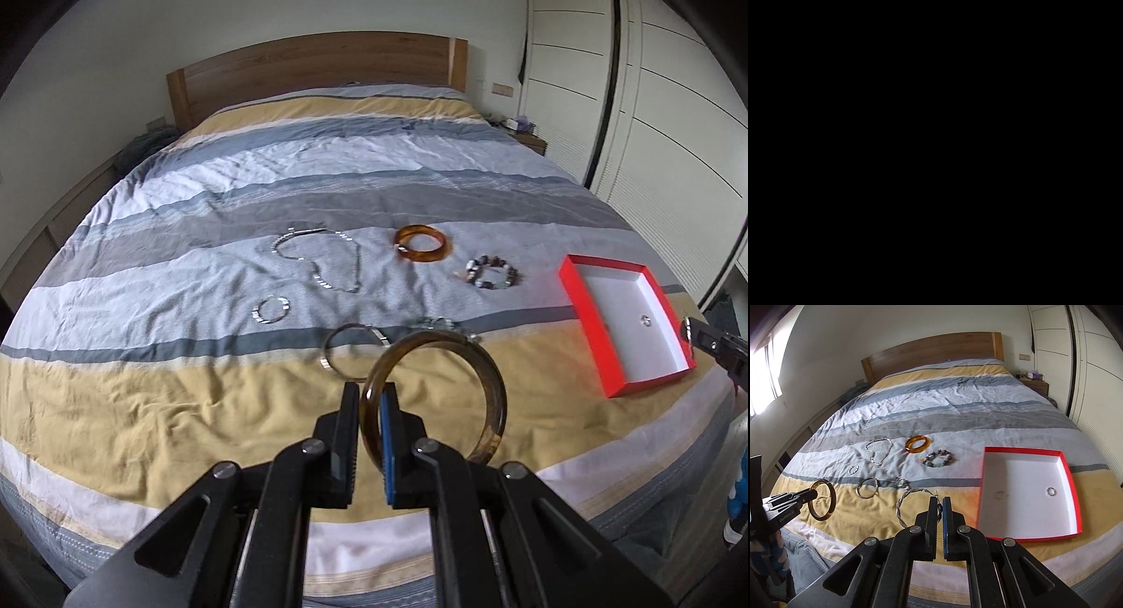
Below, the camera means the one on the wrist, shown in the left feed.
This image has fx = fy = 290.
- pixel x=177, y=192 z distance from camera (millimetres): 592
- range delta pixel x=380, y=337 minus pixel x=475, y=389 (millimetres): 42
- more remote of pixel x=300, y=308 and pixel x=516, y=117: pixel x=516, y=117
- pixel x=206, y=189 farther than pixel x=186, y=279 by (millimetres): 215
